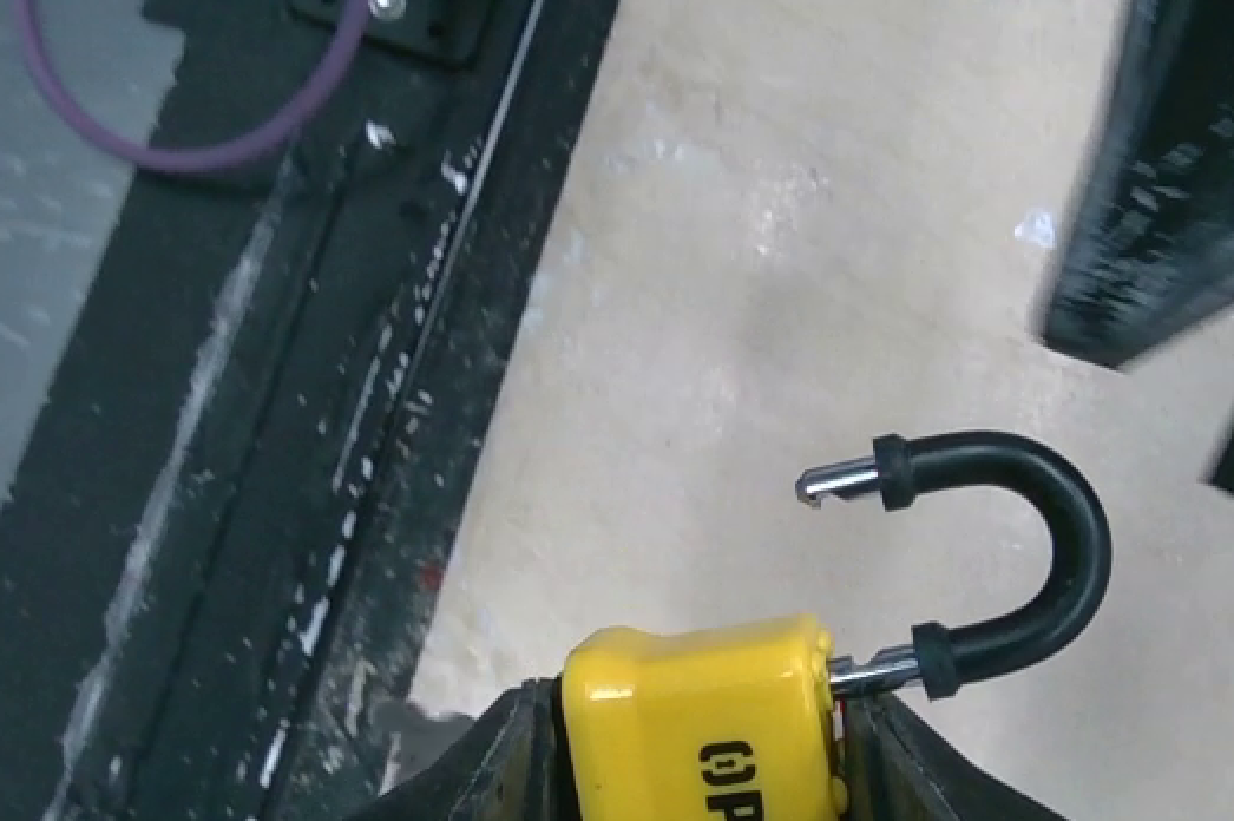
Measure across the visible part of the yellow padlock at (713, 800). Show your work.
True span ≈ 3.6 cm
Edges: (577, 816), (846, 786)
Apparent span = √((846 − 577)² + (816 − 786)²) = 271 px
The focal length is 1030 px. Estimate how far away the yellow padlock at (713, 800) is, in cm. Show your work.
Distance = focal length × true span ÷ apparent span = 1030 × 3.6 ÷ 271 = 13.7 cm
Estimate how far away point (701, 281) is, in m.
0.39
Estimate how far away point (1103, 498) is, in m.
0.39
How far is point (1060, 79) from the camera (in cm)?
41.1
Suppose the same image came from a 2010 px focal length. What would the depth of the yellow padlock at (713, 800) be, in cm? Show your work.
Distance = focal length × true span ÷ apparent span = 2010 × 3.6 ÷ 271 = 26.7 cm
